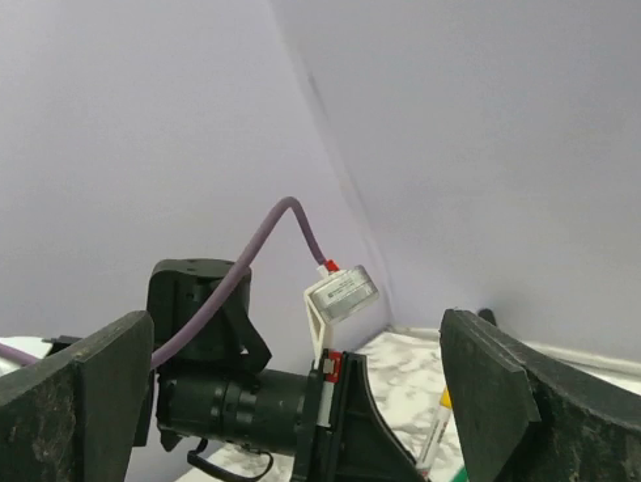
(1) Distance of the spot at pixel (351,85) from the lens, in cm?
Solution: 86.3 centimetres
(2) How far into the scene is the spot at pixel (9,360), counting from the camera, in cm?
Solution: 31.4 centimetres
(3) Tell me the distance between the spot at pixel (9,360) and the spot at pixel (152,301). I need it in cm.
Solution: 9.3 centimetres
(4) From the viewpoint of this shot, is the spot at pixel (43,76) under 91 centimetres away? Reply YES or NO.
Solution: YES
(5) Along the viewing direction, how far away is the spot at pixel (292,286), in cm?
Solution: 90.0 centimetres
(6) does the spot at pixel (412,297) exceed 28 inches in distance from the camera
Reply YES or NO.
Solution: YES
